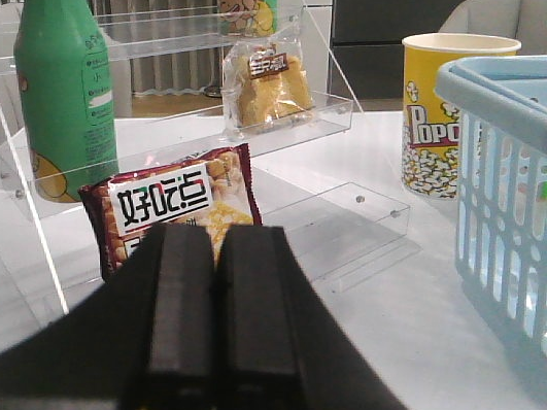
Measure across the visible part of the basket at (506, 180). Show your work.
Physical size ≈ 21.3 cm
Edge pixels: (491, 57), (491, 328)
Size in pixels = 328 - 57 = 271 px
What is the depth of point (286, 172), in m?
0.682
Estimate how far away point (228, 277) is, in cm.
9.3
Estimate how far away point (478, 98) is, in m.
0.328
